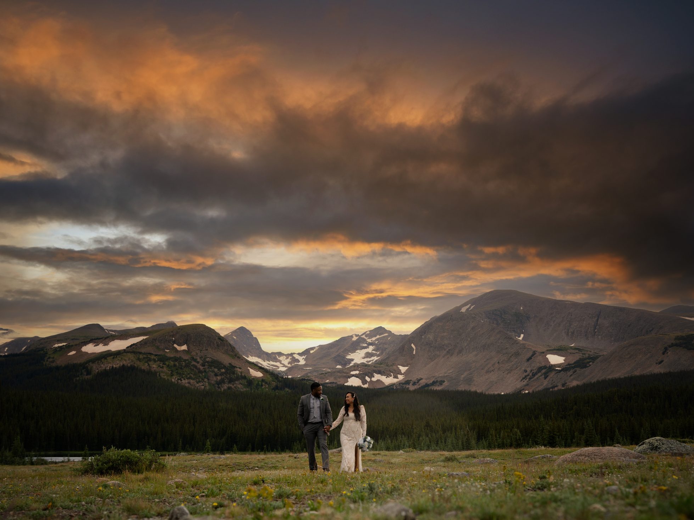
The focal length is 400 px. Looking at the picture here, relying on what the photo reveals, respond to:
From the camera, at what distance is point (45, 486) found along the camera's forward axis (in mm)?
18361

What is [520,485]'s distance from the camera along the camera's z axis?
12.4 meters

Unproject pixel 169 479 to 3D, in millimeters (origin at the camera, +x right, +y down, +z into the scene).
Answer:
(-9819, 12311, 21679)

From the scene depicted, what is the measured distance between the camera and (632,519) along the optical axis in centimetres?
685

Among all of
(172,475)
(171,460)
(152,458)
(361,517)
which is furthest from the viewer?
(171,460)

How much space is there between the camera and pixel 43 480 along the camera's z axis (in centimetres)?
2304

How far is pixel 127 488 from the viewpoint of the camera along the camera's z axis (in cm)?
1656

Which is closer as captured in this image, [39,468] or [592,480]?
[592,480]

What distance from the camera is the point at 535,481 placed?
43.9 ft

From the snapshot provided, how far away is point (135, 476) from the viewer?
24420 millimetres

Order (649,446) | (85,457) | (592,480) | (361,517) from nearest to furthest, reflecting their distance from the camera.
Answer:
(361,517)
(592,480)
(649,446)
(85,457)

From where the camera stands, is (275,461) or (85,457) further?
(275,461)

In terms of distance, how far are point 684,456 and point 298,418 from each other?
1201 inches

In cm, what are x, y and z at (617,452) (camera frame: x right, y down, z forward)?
(2003, 1458, 2984)

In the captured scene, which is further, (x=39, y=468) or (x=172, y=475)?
(x=39, y=468)

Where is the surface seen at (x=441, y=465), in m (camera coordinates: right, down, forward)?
(9.60, 21.33, 40.58)

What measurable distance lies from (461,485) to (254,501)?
255 inches

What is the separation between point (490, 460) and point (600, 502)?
45.8m

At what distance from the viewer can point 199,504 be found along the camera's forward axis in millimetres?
12415

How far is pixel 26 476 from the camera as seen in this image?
27.7m

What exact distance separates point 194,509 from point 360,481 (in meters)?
6.15

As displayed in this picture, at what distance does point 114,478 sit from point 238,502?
16.3 meters

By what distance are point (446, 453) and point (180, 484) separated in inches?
2689
